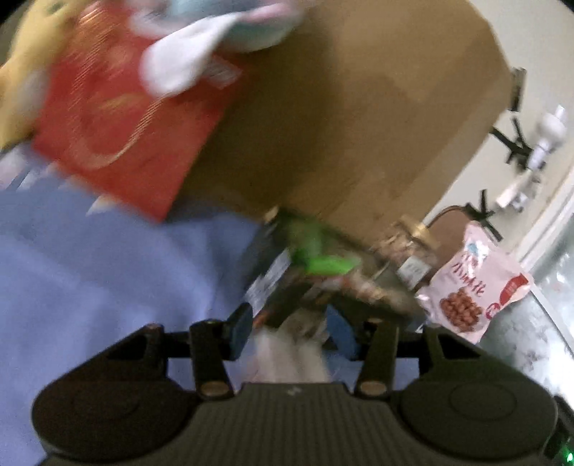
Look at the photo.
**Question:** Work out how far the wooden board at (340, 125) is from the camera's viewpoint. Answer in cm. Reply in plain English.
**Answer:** The distance between the lens and the wooden board at (340, 125) is 35.9 cm.

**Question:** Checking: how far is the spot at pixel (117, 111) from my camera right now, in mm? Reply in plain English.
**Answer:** The distance from the camera to the spot at pixel (117, 111) is 192 mm.

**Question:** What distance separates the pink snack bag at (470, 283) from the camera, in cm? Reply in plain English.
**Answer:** The pink snack bag at (470, 283) is at a depth of 47.6 cm.

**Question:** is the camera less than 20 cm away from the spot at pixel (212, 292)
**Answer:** nope

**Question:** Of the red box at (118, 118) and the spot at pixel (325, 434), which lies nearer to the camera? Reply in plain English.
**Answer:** Of the red box at (118, 118) and the spot at pixel (325, 434), nearest the camera position is the spot at pixel (325, 434).

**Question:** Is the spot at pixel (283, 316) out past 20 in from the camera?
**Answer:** nope

